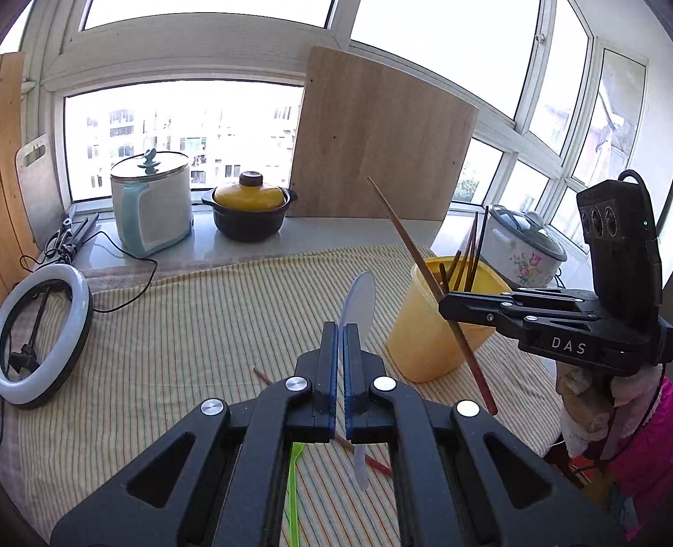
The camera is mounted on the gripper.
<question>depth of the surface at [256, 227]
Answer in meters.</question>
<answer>0.490m</answer>
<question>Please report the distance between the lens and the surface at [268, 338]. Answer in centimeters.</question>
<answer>34.7cm</answer>
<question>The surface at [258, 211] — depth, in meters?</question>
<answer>0.463m</answer>
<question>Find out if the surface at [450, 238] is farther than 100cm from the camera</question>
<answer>nope</answer>
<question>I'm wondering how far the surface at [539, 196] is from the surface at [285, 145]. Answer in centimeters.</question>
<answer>167.3cm</answer>
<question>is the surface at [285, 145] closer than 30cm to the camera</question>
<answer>nope</answer>
